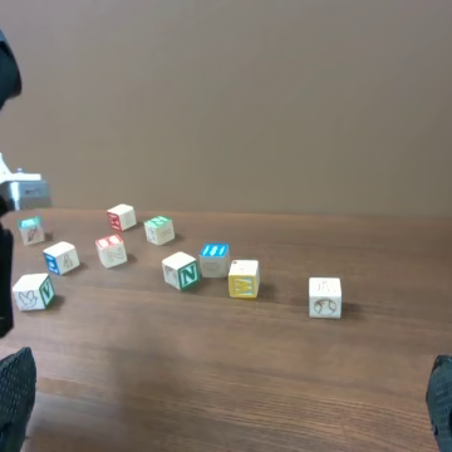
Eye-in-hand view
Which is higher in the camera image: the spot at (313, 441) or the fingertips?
the fingertips
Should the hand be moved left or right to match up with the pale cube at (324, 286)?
right
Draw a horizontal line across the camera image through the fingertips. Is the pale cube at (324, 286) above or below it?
above
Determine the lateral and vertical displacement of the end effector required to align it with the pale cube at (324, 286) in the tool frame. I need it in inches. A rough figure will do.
right 3 and down 6
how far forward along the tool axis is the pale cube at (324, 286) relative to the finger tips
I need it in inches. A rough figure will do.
10
